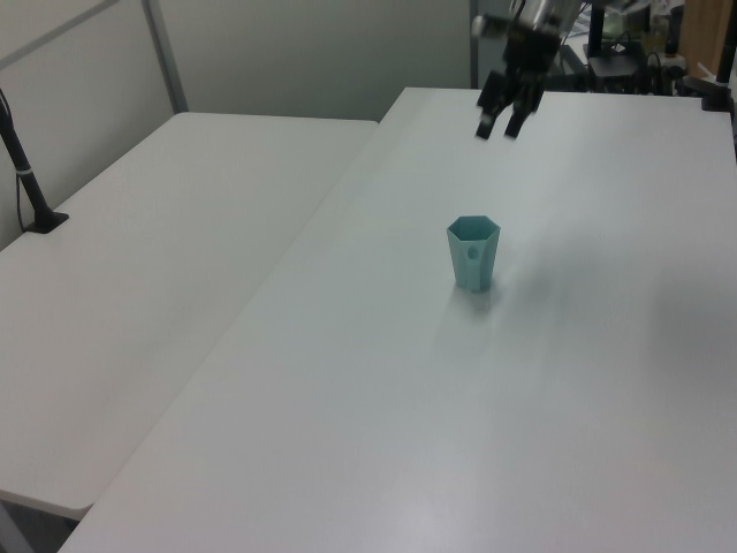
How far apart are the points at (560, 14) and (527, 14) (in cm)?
4.5
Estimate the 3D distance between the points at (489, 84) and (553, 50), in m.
0.10
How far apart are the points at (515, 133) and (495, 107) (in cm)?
11.4
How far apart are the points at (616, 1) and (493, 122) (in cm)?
24.7
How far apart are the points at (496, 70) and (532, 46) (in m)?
0.06
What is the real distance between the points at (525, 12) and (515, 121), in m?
0.18
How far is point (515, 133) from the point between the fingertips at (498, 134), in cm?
4.3
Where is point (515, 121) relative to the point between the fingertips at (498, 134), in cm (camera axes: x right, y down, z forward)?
3.2, -2.5, 2.3
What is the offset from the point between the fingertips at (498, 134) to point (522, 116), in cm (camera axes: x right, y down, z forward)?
4.1, -3.1, 1.4
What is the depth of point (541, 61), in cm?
102.6
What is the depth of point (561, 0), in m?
0.98
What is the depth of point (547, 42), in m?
1.01
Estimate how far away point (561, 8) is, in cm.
98.5
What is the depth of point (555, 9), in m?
0.98
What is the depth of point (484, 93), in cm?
103.5
